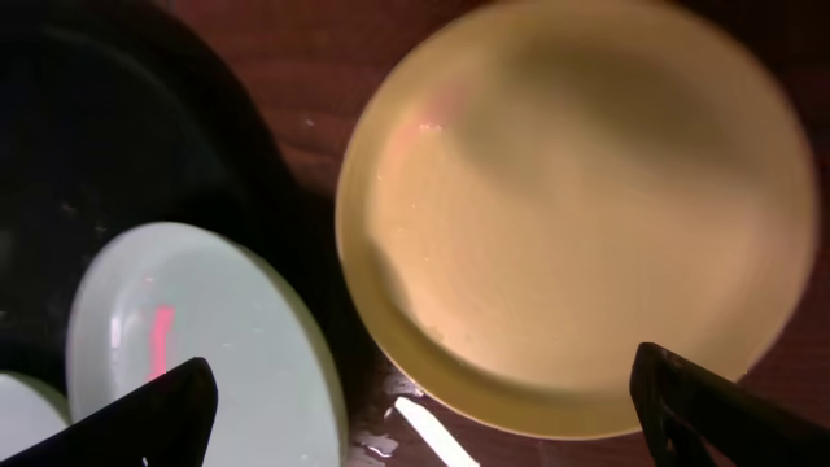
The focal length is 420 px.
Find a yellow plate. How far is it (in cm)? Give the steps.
Location: (584, 221)
Opposite edges: (336, 220), (817, 220)
Apparent size = 817 − 336 = 481 px
Actual size ≈ 19.4 cm
Distance = focal length × actual size ÷ apparent size = 420 × 19.4 ÷ 481 = 16.9 cm
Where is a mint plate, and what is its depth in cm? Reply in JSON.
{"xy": [195, 337], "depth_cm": 22.8}
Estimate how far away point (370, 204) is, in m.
0.20
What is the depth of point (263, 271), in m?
0.18
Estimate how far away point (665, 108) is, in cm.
17.5
